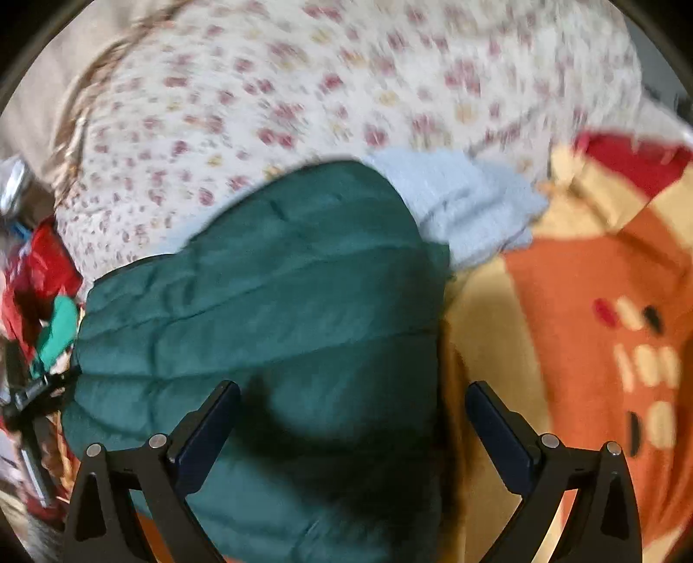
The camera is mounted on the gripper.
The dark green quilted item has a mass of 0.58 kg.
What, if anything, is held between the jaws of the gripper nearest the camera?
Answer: Nothing clearly; the jaws are open
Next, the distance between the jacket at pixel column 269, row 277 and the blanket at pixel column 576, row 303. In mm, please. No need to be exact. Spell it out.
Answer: two hundred forty-four millimetres
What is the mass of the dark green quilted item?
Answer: 0.58 kg
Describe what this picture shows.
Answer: Open black gripper jaws are over a dark green quilted garment lying on a bed, with a flowered fabric, a light blue cloth and an orange and yellow patterned cover around it.
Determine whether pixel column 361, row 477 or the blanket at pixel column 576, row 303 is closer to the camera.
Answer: pixel column 361, row 477
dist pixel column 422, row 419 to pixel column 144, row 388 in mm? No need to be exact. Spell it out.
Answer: one hundred seventy-nine millimetres
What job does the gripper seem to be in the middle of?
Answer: It seems to be handling or folding a piece of clothing on a bed.
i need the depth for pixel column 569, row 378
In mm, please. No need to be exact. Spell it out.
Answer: one hundred thirty-five millimetres
